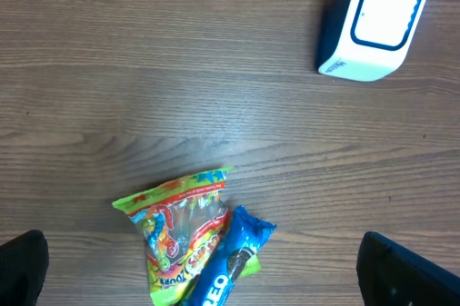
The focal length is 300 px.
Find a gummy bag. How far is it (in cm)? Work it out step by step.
Location: (177, 212)
Edge pixels: (170, 182), (201, 270)
Size in the image = √((201 − 170)² + (270 − 182)²) = 93 px
True size ≈ 11.2 cm
Depth = focal length × true size ÷ size in the image = 300 × 11.2 ÷ 93 = 36.1 cm
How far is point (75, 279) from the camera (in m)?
0.368
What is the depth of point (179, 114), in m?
0.389
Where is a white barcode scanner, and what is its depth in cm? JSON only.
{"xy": [370, 21], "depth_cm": 34.3}
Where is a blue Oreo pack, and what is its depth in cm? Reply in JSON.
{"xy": [248, 234], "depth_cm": 33.9}
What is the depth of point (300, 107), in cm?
40.7
